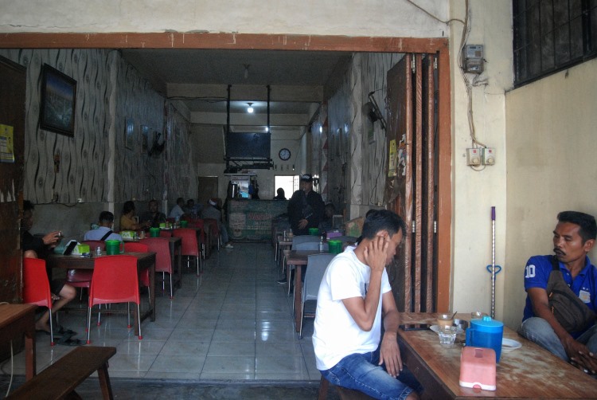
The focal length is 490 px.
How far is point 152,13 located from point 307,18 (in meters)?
1.09

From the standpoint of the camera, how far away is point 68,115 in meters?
6.19

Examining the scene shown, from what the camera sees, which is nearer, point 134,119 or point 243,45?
point 243,45

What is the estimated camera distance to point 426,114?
3582mm

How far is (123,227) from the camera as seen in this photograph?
7613 millimetres

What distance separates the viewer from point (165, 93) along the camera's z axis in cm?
1155

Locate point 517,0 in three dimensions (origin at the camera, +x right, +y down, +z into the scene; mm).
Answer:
(1565, -1423, 3469)

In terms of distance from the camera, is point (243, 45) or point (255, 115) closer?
point (243, 45)

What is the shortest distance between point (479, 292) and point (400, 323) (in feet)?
4.55

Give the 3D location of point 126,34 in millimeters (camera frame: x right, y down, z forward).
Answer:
(-1204, -1154, 3395)

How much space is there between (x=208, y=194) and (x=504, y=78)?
634 inches

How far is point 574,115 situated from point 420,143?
100cm

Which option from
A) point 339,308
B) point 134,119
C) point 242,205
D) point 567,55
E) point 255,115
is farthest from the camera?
point 255,115

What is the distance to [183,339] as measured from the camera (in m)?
4.38

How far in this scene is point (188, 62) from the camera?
31.8 ft

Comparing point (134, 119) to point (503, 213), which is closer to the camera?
point (503, 213)

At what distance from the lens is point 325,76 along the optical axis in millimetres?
10820

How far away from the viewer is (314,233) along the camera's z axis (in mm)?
6297

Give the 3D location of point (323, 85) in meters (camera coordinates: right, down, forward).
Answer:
(0.60, -2.74, 11.65)

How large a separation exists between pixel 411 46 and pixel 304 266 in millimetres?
2894

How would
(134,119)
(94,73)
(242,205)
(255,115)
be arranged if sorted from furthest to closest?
(255,115) → (242,205) → (134,119) → (94,73)

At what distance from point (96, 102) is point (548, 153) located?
6305 millimetres

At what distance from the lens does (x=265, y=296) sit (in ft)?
20.6
